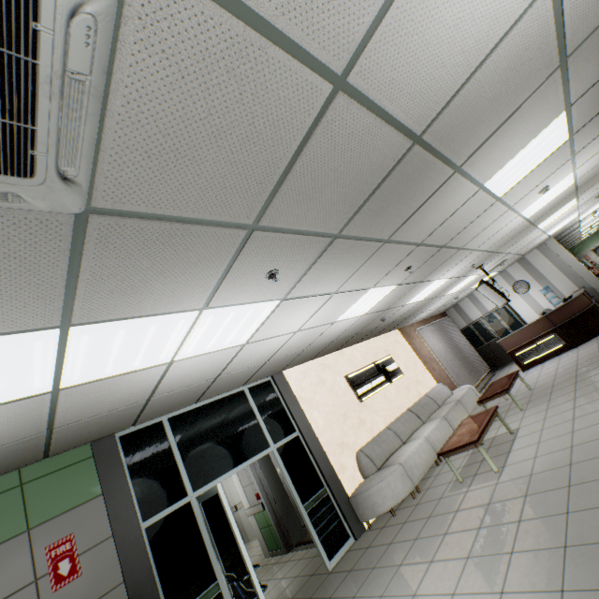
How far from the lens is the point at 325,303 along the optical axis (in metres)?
4.34

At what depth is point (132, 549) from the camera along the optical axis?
12.1 ft

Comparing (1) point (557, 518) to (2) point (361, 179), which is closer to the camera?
(2) point (361, 179)

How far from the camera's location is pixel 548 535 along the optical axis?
9.52 ft

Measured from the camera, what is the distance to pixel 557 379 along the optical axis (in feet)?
23.6

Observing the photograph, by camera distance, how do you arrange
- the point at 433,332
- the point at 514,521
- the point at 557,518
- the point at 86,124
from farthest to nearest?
the point at 433,332 → the point at 514,521 → the point at 557,518 → the point at 86,124

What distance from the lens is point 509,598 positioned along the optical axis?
8.27 feet

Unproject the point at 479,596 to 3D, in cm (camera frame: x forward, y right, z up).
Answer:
(271, 163, -269)

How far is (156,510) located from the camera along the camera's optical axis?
410 cm

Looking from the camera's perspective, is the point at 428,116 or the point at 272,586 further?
the point at 272,586

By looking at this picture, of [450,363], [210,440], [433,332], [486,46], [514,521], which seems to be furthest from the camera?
[433,332]

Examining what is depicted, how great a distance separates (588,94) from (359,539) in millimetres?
6948

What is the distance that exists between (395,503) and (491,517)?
2.02m

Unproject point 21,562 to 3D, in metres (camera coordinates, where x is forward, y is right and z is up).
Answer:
(3.20, -2.96, -2.81)

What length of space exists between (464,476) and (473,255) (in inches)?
181

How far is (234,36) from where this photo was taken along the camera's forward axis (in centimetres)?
115

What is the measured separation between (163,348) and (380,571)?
4084 millimetres

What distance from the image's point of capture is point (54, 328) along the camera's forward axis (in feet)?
6.49

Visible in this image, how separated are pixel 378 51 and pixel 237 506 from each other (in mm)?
12500

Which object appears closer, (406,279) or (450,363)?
(406,279)

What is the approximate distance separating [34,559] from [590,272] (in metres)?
16.1

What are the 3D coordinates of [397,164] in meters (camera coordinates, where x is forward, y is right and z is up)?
(2.42, 0.79, 1.09)

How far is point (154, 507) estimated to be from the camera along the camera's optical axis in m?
4.11
